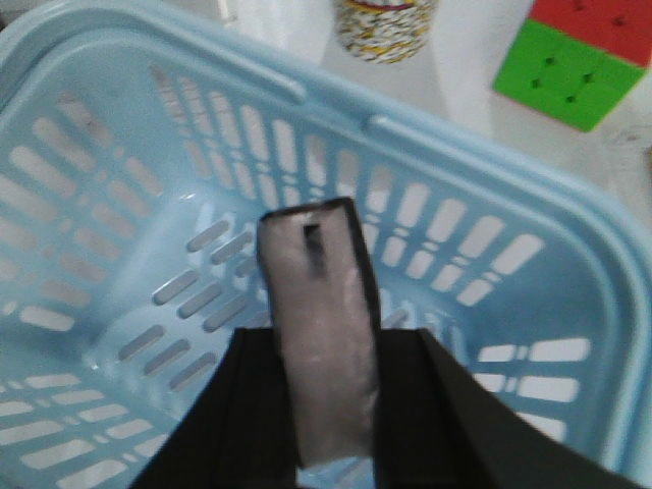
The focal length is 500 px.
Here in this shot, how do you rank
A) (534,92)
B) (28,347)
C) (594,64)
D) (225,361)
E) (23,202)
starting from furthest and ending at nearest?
(534,92)
(594,64)
(28,347)
(23,202)
(225,361)

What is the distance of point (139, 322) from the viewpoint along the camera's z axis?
1.213 ft

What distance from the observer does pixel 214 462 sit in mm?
75

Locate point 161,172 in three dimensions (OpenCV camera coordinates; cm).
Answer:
(-11.6, -4.3, 36.0)

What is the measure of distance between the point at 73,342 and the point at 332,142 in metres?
0.24

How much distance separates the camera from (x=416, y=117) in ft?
0.72

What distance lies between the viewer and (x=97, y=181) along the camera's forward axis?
0.31 m

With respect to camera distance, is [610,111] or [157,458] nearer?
[157,458]

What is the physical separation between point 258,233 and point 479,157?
0.14m

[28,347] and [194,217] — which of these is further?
[194,217]

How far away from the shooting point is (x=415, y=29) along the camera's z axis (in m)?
0.41

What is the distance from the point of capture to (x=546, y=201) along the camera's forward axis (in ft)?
0.70

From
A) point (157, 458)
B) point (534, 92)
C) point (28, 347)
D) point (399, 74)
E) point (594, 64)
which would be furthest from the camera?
point (399, 74)

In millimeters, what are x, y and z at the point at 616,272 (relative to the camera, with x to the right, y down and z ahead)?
(119, 16, 206)

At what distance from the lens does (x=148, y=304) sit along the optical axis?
0.37m

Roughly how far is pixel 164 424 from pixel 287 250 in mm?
284

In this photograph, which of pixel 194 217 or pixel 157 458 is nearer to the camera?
pixel 157 458

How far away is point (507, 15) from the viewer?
46.3 centimetres

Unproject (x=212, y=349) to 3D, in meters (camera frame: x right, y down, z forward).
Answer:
(-0.080, 0.085, 0.364)

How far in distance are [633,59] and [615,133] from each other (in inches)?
3.65

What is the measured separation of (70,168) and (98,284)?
0.10 meters

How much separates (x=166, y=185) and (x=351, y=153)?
0.18 metres

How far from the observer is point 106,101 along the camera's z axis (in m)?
0.28
